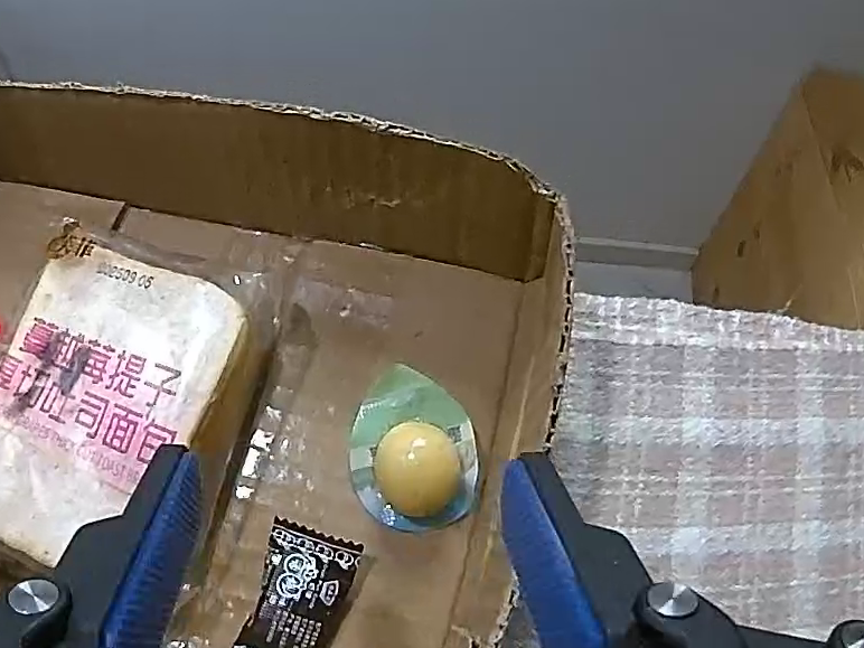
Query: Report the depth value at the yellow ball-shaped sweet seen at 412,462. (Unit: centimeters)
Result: 19.8 centimeters.
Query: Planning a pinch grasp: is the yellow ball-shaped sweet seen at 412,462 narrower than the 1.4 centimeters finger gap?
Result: No.
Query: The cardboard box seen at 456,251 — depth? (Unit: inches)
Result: 9.3 inches.
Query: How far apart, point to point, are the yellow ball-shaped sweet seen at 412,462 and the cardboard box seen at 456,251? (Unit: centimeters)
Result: 7.7 centimeters.
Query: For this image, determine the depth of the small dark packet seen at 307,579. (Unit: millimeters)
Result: 193 millimeters.
